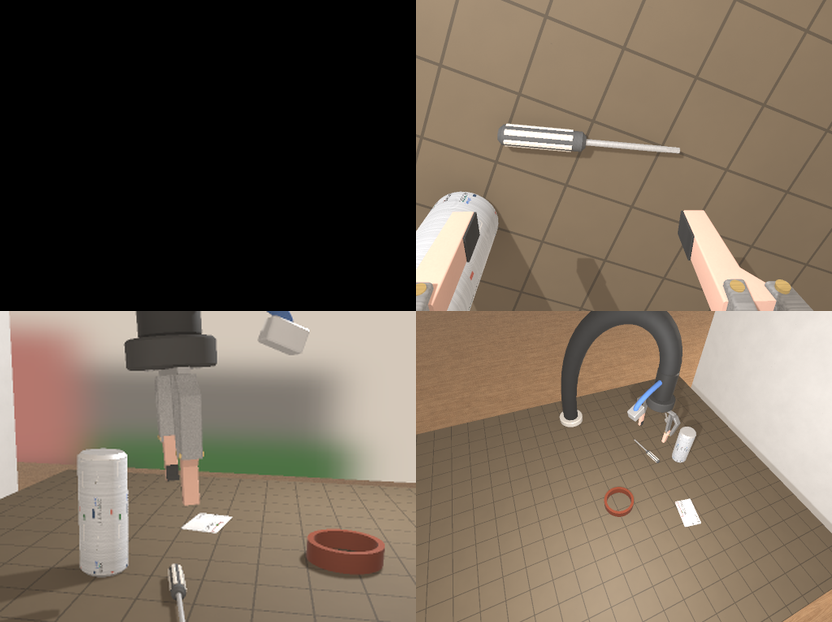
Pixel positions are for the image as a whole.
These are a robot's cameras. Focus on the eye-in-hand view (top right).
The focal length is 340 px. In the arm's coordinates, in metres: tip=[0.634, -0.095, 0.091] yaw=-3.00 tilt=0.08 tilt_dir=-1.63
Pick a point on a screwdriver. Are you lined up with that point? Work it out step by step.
Screwdriver: pixel (562, 139)
Going straight down, the gripper lands at: (576, 143)
Gap right in the picture ≈ -0.010 m
Gap up in the picture ≈ 0.002 m
Picture right, in the arm's axes = (cos(yaw), sin(yaw)) = (cos(-3.00), sin(-3.00)) = (-0.990, -0.141)
Picture up, in the arm's axes = (-sin(yaw), cos(yaw)) = (0.141, -0.990)
Move = gap right × picture right + gap up × picture up = -0.010 × (-0.990, -0.141) + 0.002 × (0.141, -0.990) = (0.010, -0.001) m
Goal = tip + move = (0.634, -0.095) + (0.010, -0.001) = (0.644, -0.096) m
Length of the move = √(0.010² + (-0.001)²) = 0.010 m
Lined up (within 0.02 m)? 0.010 < 0.02, so yes
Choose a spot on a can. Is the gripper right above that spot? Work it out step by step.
Can: pixel (430, 234)
Going straight down, the gripper lands at: (576, 143)
Gap right in the picture ≈ -0.092 m
Gap up in the picture ≈ -0.045 m
Picture right, in the arm's axes = (cos(yaw), sin(yaw)) = (cos(-3.00), sin(-3.00)) = (-0.990, -0.141)
Picture up, in the arm's axes = (-sin(yaw), cos(yaw)) = (0.141, -0.990)
Move = gap right × picture right + gap up × picture up = -0.092 × (-0.990, -0.141) + (-0.045) × (0.141, -0.990) = (0.085, 0.058) m
Goal = tip + move = (0.634, -0.095) + (0.085, 0.058) = (0.719, -0.037) m
Length of the move = √(0.085² + 0.058²) = 0.103 m
Lined up (within 0.02 m)? 0.103 ≥ 0.02, so no
